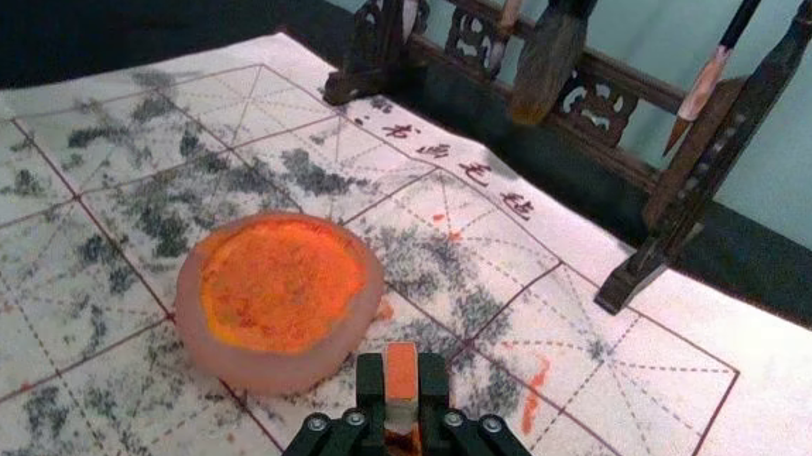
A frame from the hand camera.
> How wide is the orange dish at pixel (278, 294), so I know how far to open the claw? Tell me briefly.
About 0.091 m.
